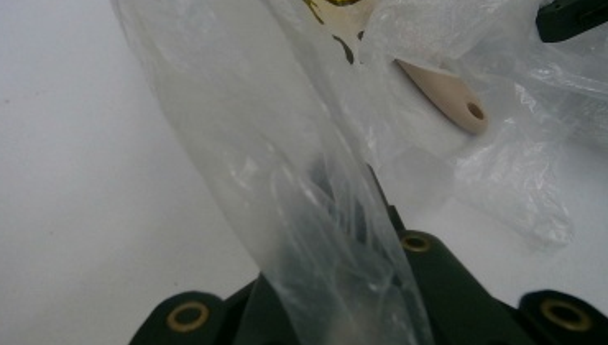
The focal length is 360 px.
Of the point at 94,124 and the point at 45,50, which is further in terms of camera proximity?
the point at 45,50

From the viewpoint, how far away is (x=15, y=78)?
201mm

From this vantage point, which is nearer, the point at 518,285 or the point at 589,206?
the point at 518,285

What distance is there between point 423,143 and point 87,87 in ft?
0.64

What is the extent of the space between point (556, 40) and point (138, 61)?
25.6cm

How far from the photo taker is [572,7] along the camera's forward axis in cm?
20.4

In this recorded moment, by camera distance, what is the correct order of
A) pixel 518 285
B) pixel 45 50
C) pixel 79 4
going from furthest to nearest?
pixel 79 4
pixel 45 50
pixel 518 285

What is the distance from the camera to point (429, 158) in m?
0.20

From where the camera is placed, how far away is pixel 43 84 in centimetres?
20.0

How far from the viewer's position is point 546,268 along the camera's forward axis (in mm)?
169

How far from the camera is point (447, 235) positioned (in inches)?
6.85

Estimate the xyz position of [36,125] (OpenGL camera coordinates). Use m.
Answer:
(-0.141, 0.025, -0.183)

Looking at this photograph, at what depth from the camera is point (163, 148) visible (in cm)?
18.5

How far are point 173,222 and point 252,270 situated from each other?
0.04m

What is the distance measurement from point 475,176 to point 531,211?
33mm

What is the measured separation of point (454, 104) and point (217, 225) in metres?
0.15

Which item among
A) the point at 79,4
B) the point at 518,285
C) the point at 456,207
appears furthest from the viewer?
the point at 79,4

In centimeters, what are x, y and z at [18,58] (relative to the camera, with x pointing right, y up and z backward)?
(-17.4, 7.0, -21.1)

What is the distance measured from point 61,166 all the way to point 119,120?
37mm

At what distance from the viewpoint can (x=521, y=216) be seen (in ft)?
0.61

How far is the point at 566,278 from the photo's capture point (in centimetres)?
16.7

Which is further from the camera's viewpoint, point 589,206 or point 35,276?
point 589,206

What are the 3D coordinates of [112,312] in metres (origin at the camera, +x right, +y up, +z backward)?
(-0.074, -0.054, -0.136)
